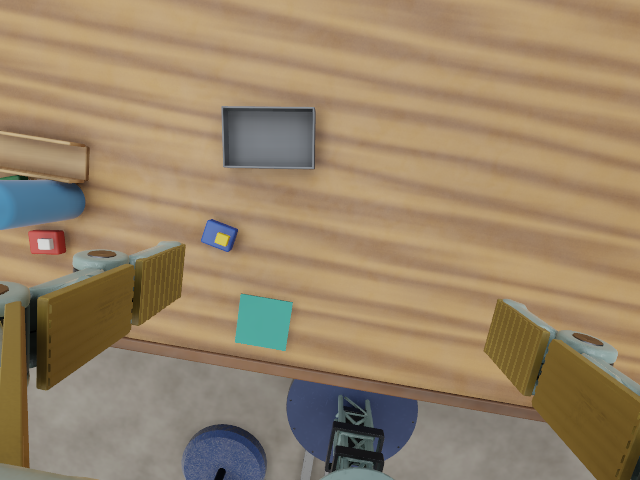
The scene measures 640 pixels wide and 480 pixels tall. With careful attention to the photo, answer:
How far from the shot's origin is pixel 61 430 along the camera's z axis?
5.479 feet

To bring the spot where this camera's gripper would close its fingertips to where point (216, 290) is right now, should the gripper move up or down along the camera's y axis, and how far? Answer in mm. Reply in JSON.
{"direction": "down", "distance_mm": 54}

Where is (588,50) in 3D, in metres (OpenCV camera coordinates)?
(0.390, -0.275, 0.501)

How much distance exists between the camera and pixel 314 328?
597 mm

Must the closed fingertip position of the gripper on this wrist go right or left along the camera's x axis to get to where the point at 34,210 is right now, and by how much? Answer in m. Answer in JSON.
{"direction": "left", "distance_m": 0.404}

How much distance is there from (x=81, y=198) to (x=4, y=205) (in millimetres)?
129

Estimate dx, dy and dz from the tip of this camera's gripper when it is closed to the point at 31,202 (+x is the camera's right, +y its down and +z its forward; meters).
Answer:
(-0.403, -0.084, 0.274)

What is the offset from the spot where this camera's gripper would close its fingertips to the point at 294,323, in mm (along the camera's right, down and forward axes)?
(-53, 112, 400)

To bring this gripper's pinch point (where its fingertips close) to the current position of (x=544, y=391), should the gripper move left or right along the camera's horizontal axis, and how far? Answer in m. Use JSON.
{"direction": "right", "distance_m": 0.085}

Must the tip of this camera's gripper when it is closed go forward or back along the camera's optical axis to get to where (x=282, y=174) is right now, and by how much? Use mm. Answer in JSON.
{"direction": "forward", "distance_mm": 356}

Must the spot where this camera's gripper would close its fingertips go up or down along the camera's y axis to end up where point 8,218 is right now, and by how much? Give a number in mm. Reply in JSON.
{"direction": "up", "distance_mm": 60}

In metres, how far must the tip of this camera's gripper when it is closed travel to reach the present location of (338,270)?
0.38

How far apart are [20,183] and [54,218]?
6.8 centimetres

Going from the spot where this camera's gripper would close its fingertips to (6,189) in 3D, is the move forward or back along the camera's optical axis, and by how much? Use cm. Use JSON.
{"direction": "forward", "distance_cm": 24.7}

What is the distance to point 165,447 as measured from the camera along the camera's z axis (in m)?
1.66

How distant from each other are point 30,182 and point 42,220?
55 millimetres

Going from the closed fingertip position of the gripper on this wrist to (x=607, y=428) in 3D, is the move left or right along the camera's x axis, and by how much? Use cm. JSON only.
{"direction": "right", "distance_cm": 8.4}

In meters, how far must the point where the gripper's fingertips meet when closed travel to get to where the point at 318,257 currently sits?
0.38

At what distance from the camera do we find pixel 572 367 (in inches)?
5.12

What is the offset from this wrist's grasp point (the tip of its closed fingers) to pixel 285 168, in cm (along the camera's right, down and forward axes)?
(-6.1, -14.2, 32.9)
